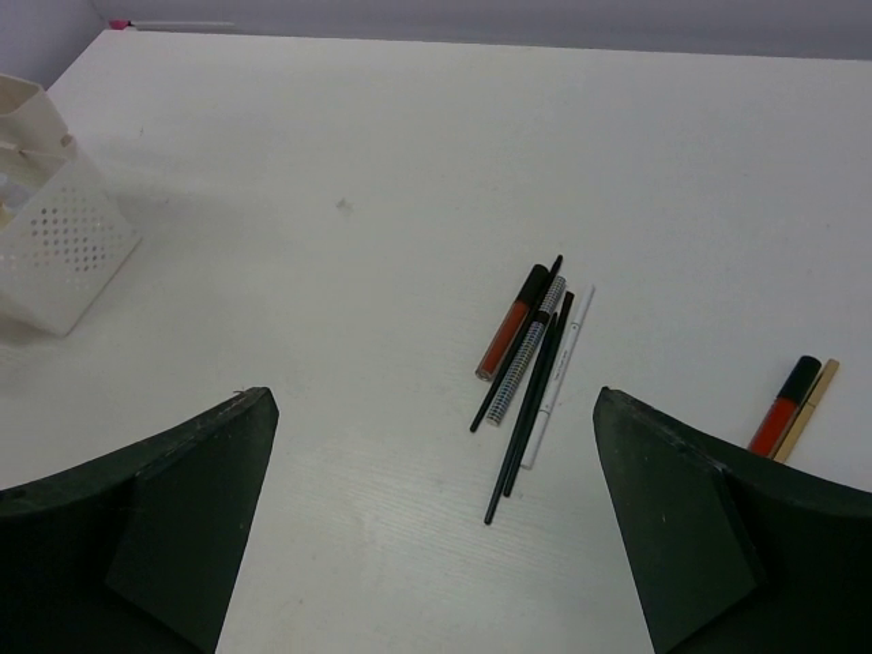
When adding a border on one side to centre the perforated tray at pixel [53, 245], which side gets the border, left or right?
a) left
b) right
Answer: a
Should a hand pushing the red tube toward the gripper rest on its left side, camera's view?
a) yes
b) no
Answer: b
